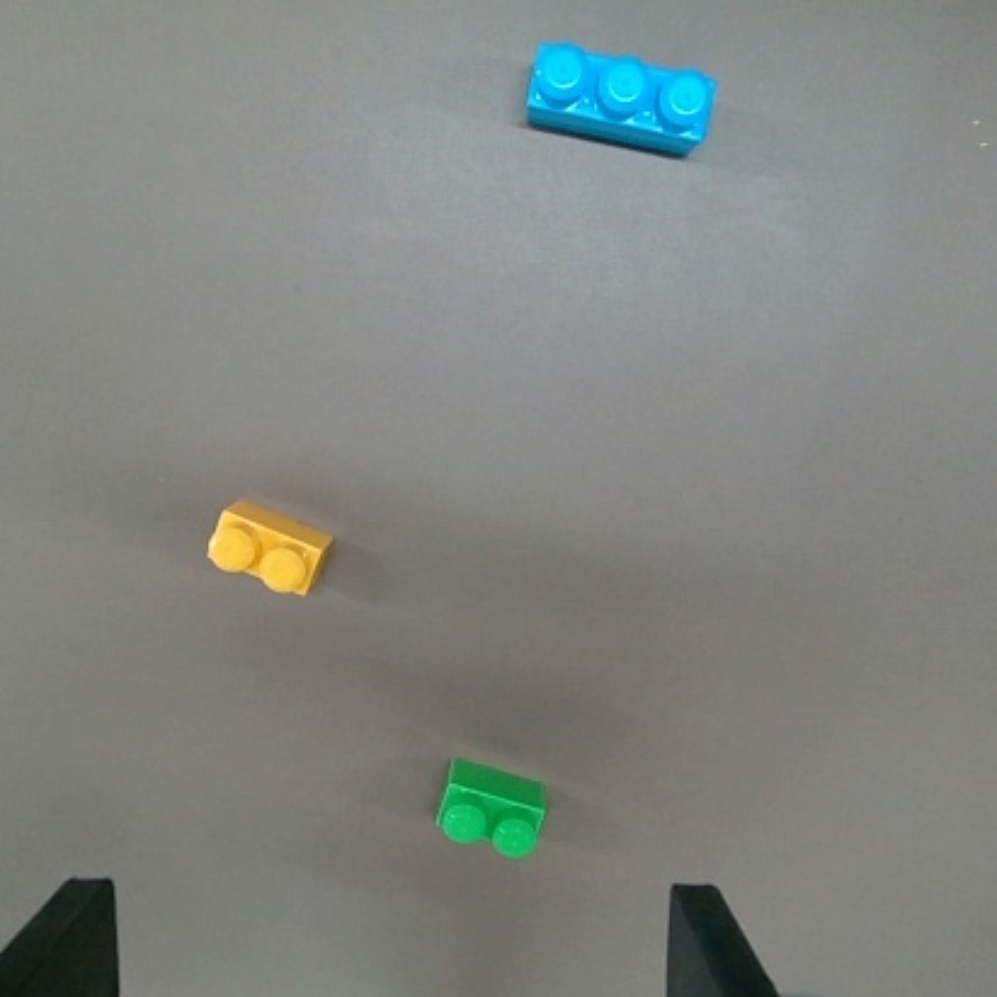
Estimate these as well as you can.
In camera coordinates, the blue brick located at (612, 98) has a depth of 47.7 centimeters.
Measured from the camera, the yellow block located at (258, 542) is 54.6 centimeters away.
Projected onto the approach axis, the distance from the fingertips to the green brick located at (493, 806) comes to 40.6 centimeters.
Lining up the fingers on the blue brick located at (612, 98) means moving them 8.9 centimeters right and 26.5 centimeters up.
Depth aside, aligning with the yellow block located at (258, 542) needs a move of 10.5 centimeters left and 3.4 centimeters up.
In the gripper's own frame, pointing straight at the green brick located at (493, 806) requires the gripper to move down.
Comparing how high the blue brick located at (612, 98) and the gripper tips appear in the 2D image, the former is higher.
